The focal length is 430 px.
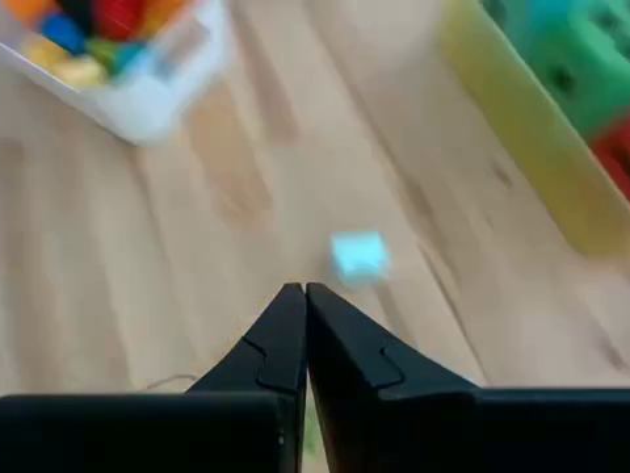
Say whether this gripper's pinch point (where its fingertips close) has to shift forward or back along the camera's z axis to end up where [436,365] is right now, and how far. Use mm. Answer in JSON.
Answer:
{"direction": "back", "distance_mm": 41}

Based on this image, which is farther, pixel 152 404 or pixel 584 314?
pixel 584 314

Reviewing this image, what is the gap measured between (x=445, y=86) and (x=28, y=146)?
0.355m

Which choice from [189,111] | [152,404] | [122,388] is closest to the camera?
[152,404]

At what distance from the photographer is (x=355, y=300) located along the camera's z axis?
304 millimetres

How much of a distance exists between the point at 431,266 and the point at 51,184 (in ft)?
0.988

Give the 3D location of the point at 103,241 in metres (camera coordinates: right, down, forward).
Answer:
(-0.161, 0.003, 0.310)

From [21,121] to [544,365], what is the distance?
0.445 m

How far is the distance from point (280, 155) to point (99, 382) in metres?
0.212

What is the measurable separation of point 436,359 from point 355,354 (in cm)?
24.1

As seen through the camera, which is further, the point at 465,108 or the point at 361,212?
the point at 465,108

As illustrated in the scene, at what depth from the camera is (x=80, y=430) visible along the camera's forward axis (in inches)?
1.29

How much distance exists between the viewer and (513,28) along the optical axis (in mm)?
324

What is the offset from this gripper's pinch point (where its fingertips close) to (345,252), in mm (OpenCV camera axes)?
(20, -7, 173)

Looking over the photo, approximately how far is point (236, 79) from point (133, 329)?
0.223 metres

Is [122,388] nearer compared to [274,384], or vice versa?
[274,384]

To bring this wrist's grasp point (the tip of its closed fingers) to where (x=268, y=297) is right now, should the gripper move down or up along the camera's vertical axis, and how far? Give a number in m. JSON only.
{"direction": "down", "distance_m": 0.025}

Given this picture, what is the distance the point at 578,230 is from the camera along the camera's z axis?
0.310 m

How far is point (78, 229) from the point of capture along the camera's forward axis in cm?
31.2

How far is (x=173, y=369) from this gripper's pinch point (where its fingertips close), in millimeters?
209

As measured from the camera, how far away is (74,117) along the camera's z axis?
346 millimetres

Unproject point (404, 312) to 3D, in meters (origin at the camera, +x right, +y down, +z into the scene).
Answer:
(0.061, 0.052, 0.303)

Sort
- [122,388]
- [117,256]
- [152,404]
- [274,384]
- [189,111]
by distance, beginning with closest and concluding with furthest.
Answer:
[152,404] → [274,384] → [122,388] → [117,256] → [189,111]

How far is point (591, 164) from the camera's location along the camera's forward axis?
0.272 metres

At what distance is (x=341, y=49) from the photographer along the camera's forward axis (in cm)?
38.0

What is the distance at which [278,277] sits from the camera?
307 mm

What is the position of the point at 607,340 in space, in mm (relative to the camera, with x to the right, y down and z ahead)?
(192, 69, 302)
